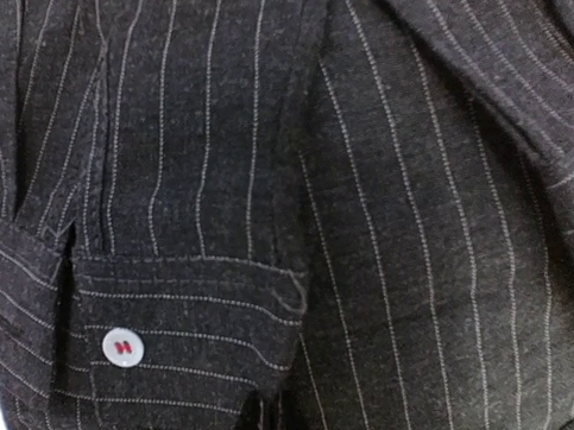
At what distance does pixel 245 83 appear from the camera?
0.090 m

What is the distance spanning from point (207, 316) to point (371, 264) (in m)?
0.041

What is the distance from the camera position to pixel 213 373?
0.305 feet

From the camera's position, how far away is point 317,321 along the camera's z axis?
0.099 metres

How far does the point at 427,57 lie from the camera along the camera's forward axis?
0.294 feet

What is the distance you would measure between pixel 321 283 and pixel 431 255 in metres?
0.028

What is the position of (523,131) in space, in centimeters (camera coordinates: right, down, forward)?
(5.3, -1.8, 7.8)

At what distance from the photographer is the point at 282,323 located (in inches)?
3.56

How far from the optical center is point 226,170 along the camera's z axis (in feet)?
0.303

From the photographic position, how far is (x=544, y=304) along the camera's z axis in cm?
9.5

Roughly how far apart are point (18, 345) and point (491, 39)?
15.4cm

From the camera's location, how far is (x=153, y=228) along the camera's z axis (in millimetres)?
93

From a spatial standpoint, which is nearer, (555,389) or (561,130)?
(561,130)

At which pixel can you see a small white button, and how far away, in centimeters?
(118, 345), 9.4 centimeters

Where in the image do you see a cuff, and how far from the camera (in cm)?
(166, 326), 9.4 cm

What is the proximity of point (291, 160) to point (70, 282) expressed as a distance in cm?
6.7

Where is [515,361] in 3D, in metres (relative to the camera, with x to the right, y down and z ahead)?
(0.064, 0.041, 0.096)
